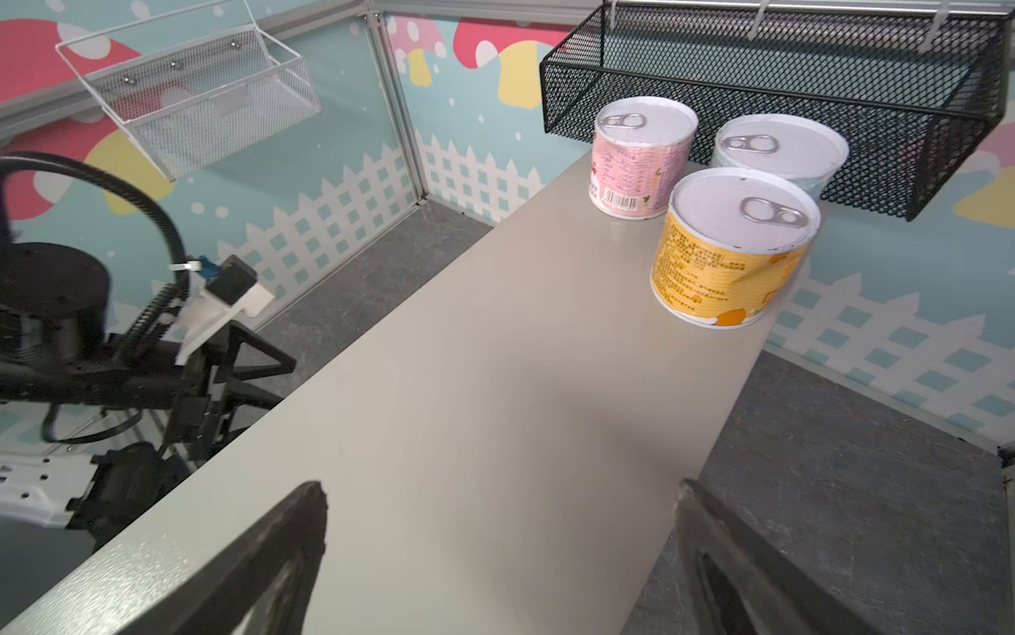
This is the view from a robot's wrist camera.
2.9 cm of clearance, enough for the pale pink can @ (646, 128)?
A. No
B. Yes
A
How far do you reckon the yellow-orange can @ (741, 226) is from the pale pink can @ (646, 128)?
A. 11.5 cm
B. 7.7 cm
C. 5.2 cm
D. 17.0 cm
A
Depth-wise, the pale pink can @ (646, 128) or the yellow-orange can @ (741, 226): which comes first?
A. the pale pink can
B. the yellow-orange can
B
